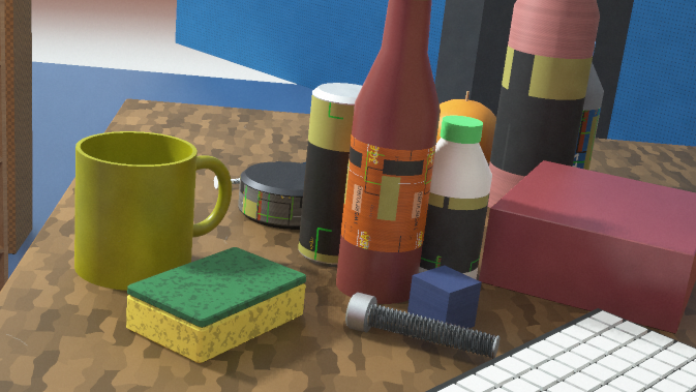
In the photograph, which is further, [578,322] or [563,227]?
[563,227]

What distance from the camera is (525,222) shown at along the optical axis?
75.1 centimetres

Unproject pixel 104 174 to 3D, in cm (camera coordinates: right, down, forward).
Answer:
(-16.3, -1.5, 67.7)

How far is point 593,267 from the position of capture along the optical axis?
73.8 centimetres

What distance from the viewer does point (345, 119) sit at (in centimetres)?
73.7

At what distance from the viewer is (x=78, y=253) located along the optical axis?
71.3 cm

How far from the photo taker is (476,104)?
102.7 centimetres

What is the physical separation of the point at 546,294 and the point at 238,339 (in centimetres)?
25.0

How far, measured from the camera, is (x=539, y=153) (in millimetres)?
911

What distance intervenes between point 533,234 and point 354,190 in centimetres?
14.3

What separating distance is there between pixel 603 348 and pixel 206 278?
26.1 cm

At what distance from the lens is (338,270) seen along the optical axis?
740mm

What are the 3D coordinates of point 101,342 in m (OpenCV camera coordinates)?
(-0.153, 0.091, 0.627)

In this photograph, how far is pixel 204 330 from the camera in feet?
1.989

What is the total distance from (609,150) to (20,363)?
79.9 cm

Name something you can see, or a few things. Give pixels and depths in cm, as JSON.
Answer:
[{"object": "box", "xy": [599, 243], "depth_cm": 73.1}, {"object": "block", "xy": [445, 296], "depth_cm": 67.3}, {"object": "bolt", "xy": [417, 327], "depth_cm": 65.8}]
